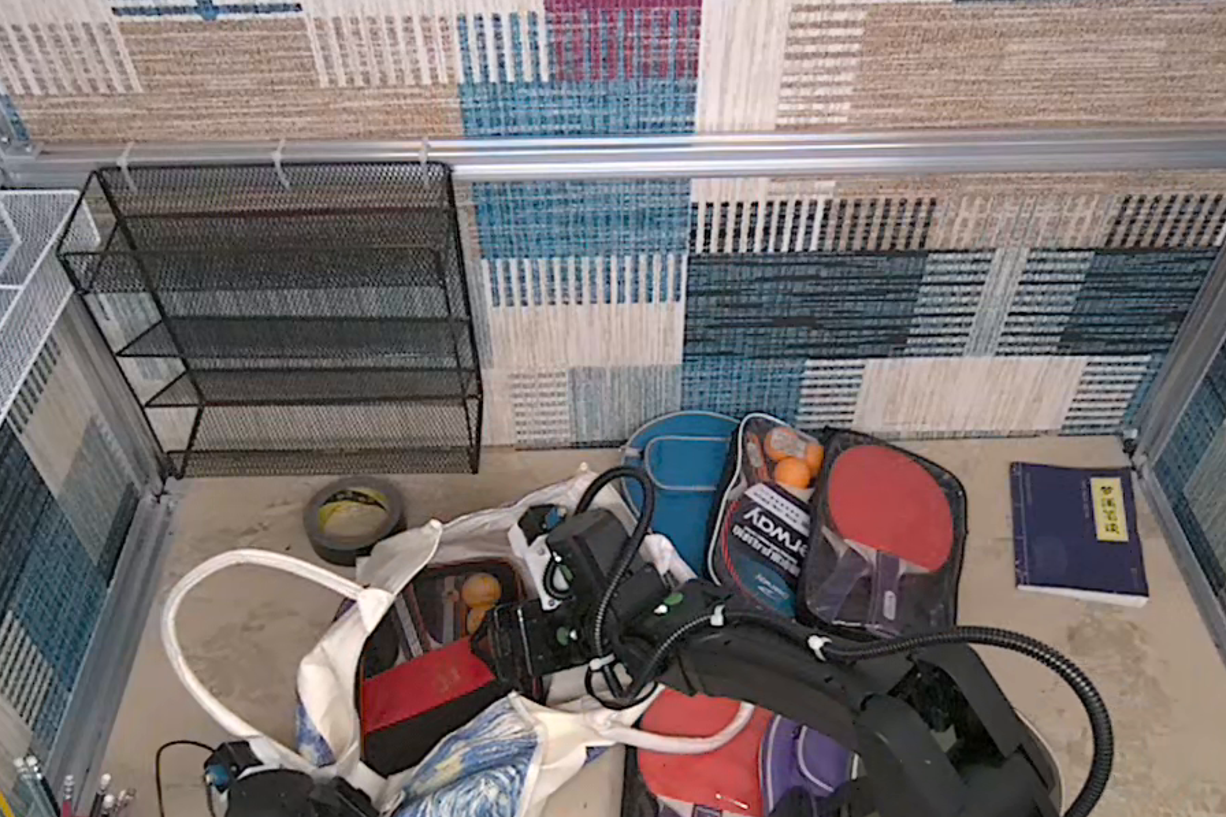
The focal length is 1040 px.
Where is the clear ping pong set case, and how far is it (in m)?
(762, 523), 1.083 m
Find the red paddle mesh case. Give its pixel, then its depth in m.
(885, 568), 1.064 m
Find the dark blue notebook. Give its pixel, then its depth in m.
(1078, 528), 1.141 m
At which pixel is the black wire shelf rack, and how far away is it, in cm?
(324, 308), 111.8 cm
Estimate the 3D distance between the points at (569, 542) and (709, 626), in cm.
14.4
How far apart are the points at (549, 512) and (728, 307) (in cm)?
35.7
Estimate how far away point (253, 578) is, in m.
0.812
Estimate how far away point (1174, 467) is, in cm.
122.3
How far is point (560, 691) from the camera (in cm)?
97.8
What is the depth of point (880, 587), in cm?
104.5
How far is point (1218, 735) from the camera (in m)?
0.991
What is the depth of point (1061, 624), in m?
1.074
